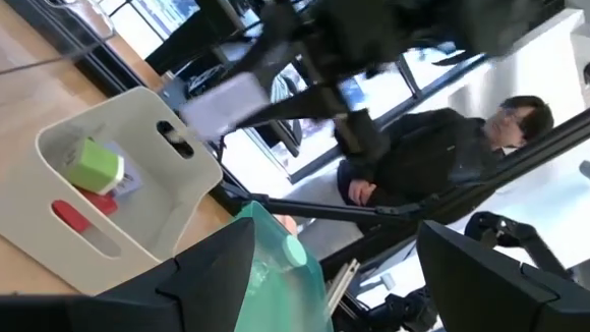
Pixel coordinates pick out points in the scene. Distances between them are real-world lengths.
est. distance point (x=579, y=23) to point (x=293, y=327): 363.3 cm.
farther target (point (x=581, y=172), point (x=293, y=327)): Point (x=581, y=172).
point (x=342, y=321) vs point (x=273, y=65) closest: Point (x=273, y=65).
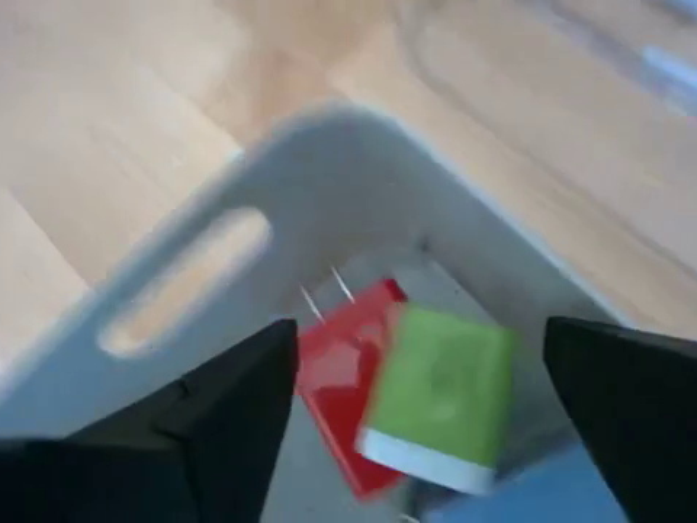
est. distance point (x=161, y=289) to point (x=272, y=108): 9.5 cm.
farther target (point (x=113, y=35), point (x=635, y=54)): Point (x=113, y=35).
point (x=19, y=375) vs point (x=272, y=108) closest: Point (x=19, y=375).
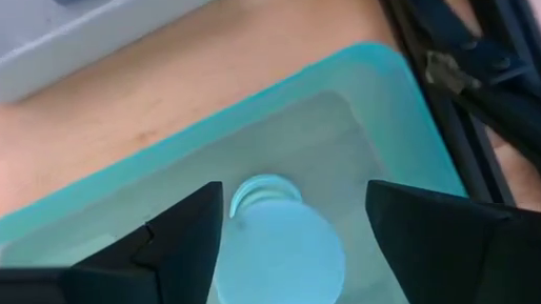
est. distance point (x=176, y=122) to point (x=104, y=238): 8.2 cm.
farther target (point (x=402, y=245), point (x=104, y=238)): Point (x=104, y=238).
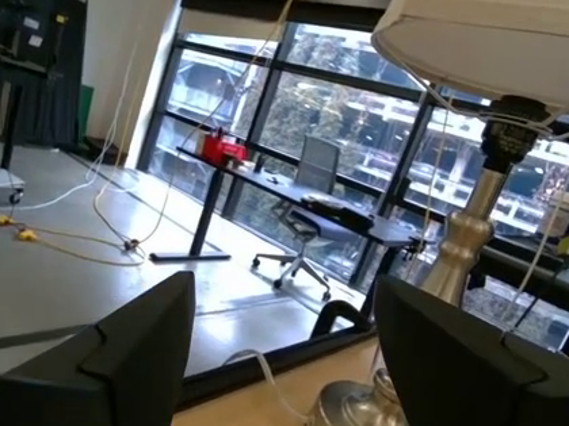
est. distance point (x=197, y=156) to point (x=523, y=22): 266.0 cm.
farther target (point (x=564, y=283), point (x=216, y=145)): Point (x=216, y=145).
